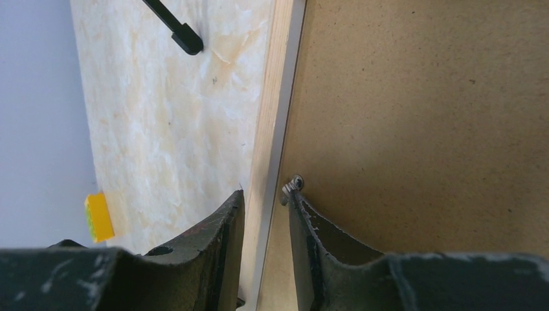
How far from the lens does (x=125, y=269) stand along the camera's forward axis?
3.4 cm

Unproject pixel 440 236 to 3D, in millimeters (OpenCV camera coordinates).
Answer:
(61, 29, 102)

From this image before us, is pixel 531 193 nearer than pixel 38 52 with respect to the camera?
Yes

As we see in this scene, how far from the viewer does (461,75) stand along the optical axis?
0.090 m

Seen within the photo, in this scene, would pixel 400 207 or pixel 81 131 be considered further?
pixel 81 131

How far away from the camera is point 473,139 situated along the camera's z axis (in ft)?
0.295

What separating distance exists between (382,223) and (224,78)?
145mm

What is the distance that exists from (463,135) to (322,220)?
0.055 m

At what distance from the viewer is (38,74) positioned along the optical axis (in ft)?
1.948

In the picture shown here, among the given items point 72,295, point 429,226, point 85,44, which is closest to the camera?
point 72,295

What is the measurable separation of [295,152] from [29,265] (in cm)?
12.6

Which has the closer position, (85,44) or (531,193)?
(531,193)

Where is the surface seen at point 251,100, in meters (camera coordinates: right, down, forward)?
(-0.015, -0.037, 0.182)

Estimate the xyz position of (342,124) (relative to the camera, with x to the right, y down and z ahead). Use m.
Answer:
(0.031, -0.015, 0.126)

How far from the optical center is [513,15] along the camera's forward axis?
0.078m

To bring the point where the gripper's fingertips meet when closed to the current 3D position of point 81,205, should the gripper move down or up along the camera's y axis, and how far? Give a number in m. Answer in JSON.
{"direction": "down", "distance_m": 0.097}

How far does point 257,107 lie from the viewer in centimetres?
17.8

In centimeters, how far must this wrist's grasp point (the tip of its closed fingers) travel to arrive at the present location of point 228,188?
8.0

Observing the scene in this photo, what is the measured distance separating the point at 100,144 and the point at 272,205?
526 mm

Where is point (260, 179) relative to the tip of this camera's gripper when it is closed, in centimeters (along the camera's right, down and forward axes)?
(-0.5, -0.7, 2.3)

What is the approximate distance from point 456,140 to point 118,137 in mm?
471

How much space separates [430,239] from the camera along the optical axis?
0.343ft

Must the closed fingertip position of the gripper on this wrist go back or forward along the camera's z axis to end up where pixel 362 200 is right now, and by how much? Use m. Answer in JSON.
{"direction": "back", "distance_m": 0.024}

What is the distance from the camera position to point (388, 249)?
12.0cm

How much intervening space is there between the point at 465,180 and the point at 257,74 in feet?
0.408

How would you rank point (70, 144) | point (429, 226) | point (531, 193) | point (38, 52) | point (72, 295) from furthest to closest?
point (70, 144)
point (38, 52)
point (429, 226)
point (531, 193)
point (72, 295)

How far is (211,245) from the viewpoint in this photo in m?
0.077
